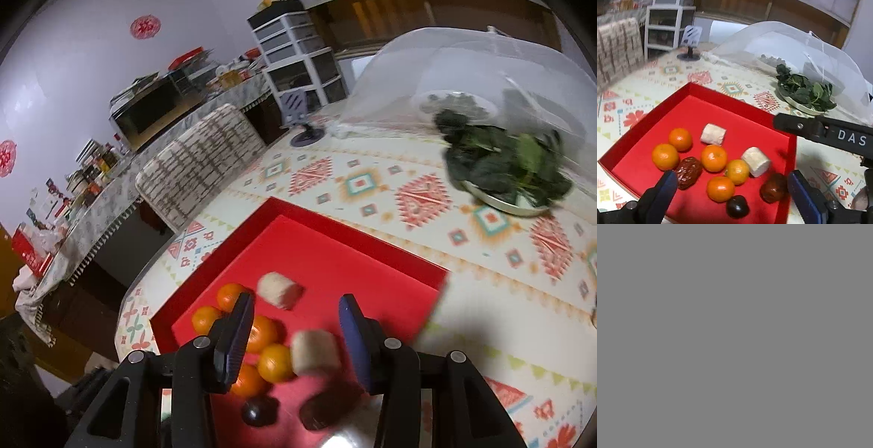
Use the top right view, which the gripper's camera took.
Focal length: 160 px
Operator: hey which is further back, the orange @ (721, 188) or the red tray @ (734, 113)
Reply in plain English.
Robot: It's the red tray.
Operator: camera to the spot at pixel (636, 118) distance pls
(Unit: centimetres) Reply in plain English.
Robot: 24.6 centimeters, roughly.
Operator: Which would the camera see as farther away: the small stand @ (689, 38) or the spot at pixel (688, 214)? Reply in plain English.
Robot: Farther: the small stand @ (689, 38)
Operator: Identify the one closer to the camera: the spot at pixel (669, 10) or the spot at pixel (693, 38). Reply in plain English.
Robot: The spot at pixel (693, 38) is closer to the camera.
